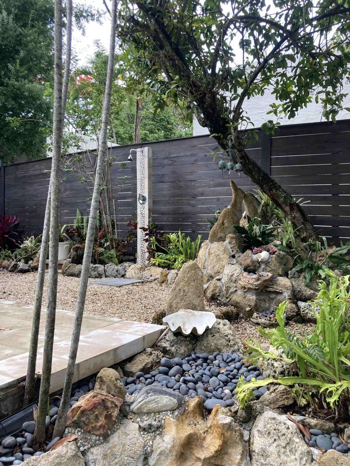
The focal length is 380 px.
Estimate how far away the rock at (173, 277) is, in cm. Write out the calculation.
Edge pixels: (174, 269), (169, 284)
Real size ≈ 20.9 cm
Size in the image = sqrt((174 - 169)^2 + (284 - 269)^2) = 16 px
Depth = focal length * real size / size in the image = 380 * 20.9 / 16 = 496.4 cm
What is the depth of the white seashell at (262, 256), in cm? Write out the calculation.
Edge pixels: (257, 258), (269, 253)
Real size ≈ 11.9 cm
Size in the image = sqrt((269 - 257)^2 + (258 - 253)^2) = 13 px
Depth = focal length * real size / size in the image = 380 * 11.9 / 13 = 347.8 cm
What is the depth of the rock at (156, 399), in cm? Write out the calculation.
Edge pixels: (130, 404), (182, 403)
Real size ≈ 26.1 cm
Size in the image = sqrt((182 - 130)^2 + (404 - 403)^2) = 52 px
Depth = focal length * real size / size in the image = 380 * 26.1 / 52 = 190.7 cm
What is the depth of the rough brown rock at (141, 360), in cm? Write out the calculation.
Edge pixels: (126, 375), (160, 351)
Real size ≈ 26.3 cm
Size in the image = sqrt((160 - 126)^2 + (375 - 351)^2) = 42 px
Depth = focal length * real size / size in the image = 380 * 26.3 / 42 = 238.0 cm
